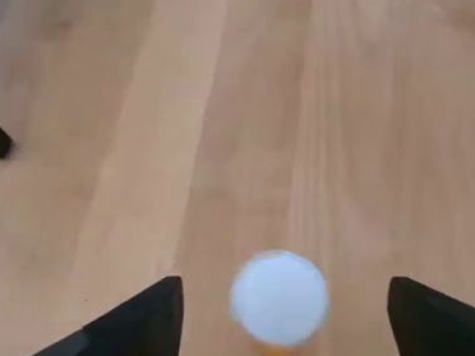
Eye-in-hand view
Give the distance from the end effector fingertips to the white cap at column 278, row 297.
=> Something like 2 millimeters.
